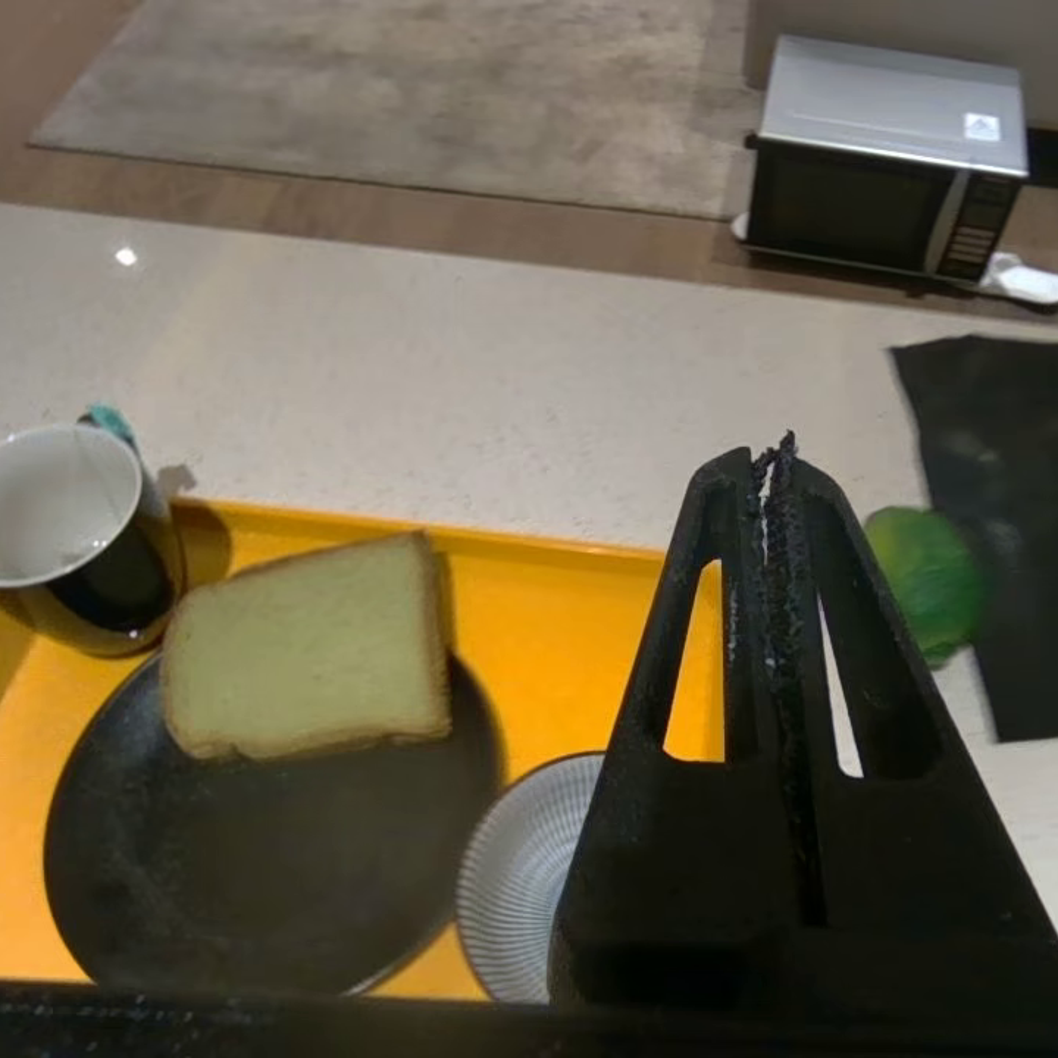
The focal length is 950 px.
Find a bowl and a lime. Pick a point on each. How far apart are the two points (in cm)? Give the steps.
Bowl: at (523, 869), depth ~ 41.5 cm
Lime: at (938, 581), depth ~ 47.7 cm
Offset across the image ~ 23.4 cm
Depth offset = 47.7 - 41.5 = 6.2 cm
Straight-line distance = sqrt(offset across the image**2 + depth offset**2) = sqrt(23.4**2 + 6.2**2) = 24.2 cm
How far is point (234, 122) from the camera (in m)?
2.071
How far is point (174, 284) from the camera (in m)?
0.649
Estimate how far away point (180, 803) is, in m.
0.444
